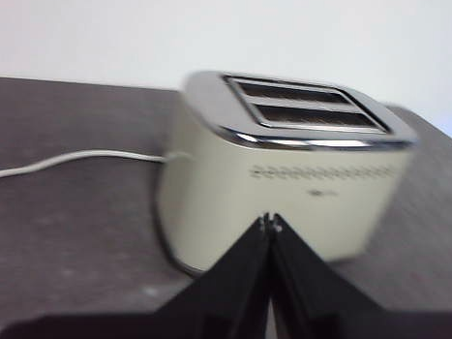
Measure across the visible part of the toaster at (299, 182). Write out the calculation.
Real span: about 25.0 cm
Edge pixels: (164, 166), (392, 194)
Span in pixels = sqrt((392 - 164)^2 + (194 - 166)^2) = 230 px
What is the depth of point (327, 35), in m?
0.935
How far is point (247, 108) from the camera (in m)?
0.410
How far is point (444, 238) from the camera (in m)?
0.655
